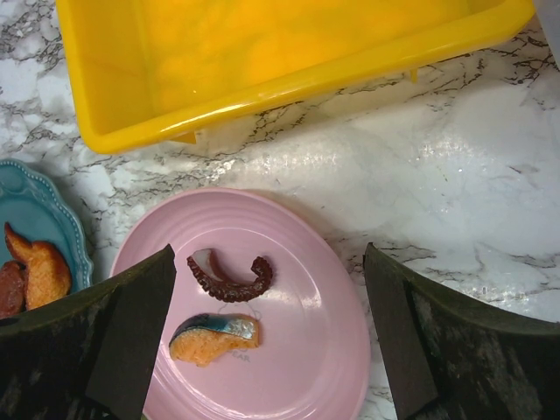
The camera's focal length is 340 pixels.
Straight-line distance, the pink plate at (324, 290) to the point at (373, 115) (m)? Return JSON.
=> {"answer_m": 0.118}
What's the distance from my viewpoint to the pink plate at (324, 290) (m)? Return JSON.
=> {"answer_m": 0.233}
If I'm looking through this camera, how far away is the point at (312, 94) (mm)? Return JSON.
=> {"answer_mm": 173}
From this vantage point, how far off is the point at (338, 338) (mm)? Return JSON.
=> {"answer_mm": 233}
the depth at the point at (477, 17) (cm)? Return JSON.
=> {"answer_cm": 13.9}
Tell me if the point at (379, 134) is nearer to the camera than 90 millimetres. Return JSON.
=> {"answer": false}
